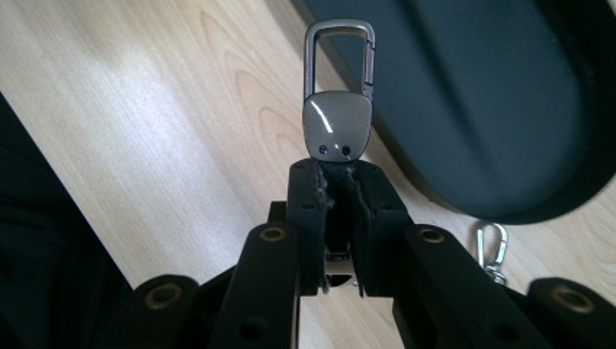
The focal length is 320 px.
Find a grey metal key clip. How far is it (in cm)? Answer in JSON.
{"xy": [336, 117], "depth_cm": 10.3}
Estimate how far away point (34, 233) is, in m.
0.225
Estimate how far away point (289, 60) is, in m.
0.213
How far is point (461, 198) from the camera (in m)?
0.217
